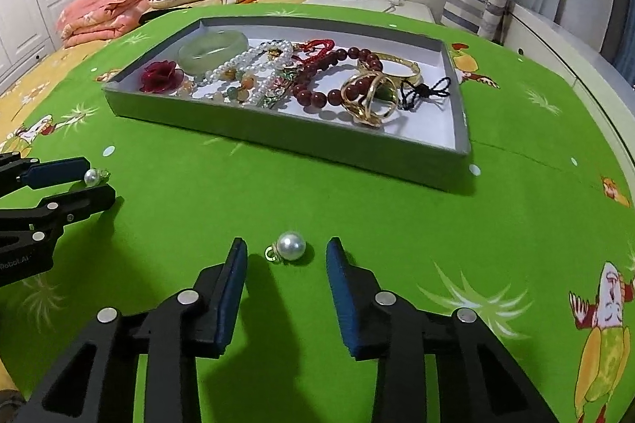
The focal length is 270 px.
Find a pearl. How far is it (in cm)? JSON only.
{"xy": [290, 244], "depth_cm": 12.4}
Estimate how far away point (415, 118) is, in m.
0.18
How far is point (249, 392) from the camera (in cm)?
8.9
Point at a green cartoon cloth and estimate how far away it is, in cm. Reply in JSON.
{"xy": [302, 399], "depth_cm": 8.6}
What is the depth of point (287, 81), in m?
0.21
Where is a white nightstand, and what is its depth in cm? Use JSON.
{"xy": [413, 10], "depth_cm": 84.7}
